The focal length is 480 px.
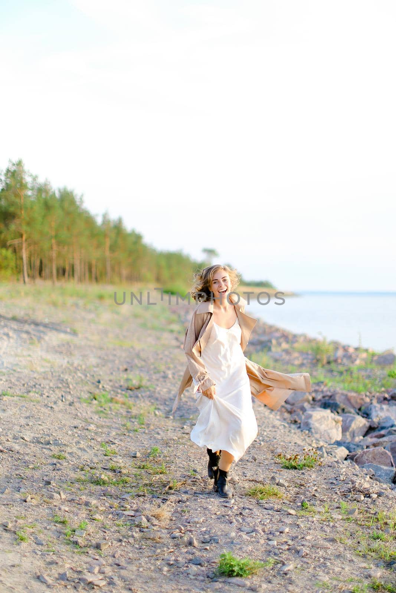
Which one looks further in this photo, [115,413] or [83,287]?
[83,287]

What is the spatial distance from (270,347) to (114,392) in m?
9.31

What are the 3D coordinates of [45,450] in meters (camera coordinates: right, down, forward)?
(-1.62, 1.64, 5.11)

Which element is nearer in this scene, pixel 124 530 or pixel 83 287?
pixel 124 530

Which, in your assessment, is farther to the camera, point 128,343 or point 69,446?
point 128,343

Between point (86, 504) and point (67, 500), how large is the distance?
0.59 ft

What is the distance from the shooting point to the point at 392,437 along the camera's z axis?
6648 millimetres

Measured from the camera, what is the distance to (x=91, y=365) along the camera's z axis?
10031 mm

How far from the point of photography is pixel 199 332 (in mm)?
4367

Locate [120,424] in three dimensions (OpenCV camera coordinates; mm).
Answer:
(-1054, 1746, 6574)

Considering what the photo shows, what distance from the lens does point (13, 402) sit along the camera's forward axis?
6484 mm

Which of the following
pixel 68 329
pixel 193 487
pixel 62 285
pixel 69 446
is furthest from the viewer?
pixel 62 285

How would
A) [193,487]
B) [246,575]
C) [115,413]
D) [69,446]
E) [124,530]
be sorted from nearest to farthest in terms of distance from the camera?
[246,575] → [124,530] → [193,487] → [69,446] → [115,413]

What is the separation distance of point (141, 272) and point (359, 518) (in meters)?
66.6

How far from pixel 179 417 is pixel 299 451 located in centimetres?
201

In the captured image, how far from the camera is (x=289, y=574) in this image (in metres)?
3.18

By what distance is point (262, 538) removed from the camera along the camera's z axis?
11.9ft

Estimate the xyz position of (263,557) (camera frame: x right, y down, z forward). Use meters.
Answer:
(0.46, 1.83, 3.37)

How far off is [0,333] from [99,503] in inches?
304

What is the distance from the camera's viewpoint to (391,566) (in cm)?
331

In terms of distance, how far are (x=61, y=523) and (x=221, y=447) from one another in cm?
139

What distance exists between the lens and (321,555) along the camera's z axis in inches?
135

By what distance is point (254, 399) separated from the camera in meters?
9.11
